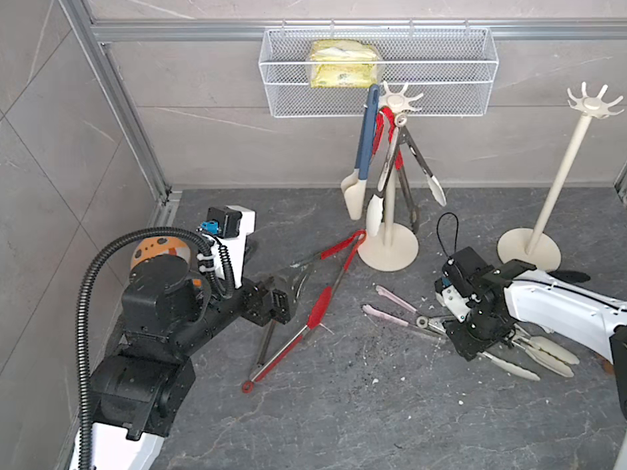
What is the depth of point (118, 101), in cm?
104.3
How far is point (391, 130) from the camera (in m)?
0.80
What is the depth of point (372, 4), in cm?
90.2
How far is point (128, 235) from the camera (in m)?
0.48
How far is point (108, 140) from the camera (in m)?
1.05
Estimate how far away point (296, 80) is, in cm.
90.1
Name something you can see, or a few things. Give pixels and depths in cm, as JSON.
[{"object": "white wire mesh basket", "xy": [331, 71], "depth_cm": 87.3}, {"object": "yellow packet in basket", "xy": [327, 50], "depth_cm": 85.6}]
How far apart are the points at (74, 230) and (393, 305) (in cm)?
64.0
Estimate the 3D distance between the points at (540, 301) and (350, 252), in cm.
53.9
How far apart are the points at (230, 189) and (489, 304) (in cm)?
79.4
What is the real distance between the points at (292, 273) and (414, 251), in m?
0.55
